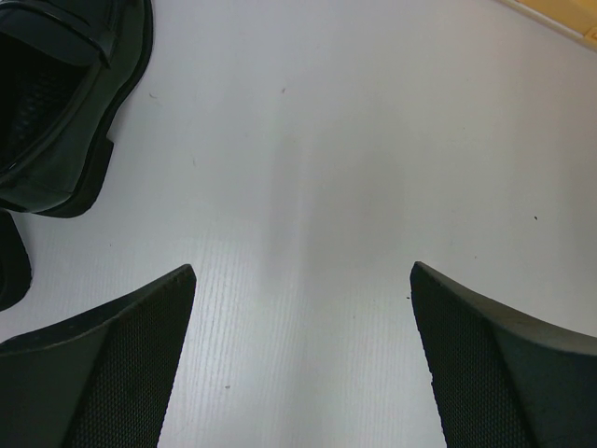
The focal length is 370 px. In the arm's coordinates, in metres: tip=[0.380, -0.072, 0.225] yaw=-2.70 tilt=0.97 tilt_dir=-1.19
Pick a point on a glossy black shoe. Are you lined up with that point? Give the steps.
Glossy black shoe: at (76, 55)
Spot straight below the gripper: (285, 264)
Gap right in the image ≈ -0.164 m
Gap up in the image ≈ 0.163 m
Image right, in the arm's axes = (cos(yaw), sin(yaw)) = (cos(-2.70), sin(-2.70)) = (-0.904, -0.427)
Image up, in the arm's axes = (-sin(yaw), cos(yaw)) = (0.427, -0.904)
Move = gap right × image right + gap up × image up = -0.164 × (-0.904, -0.427) + 0.163 × (0.427, -0.904) = (0.218, -0.077) m
Goal = tip + move = (0.380, -0.072) + (0.218, -0.077) = (0.598, -0.149) m
Distance to move = √(0.218² + (-0.077)²) = 0.231 m
Lined up (within 0.02 m)? 0.231 ≥ 0.02, so no
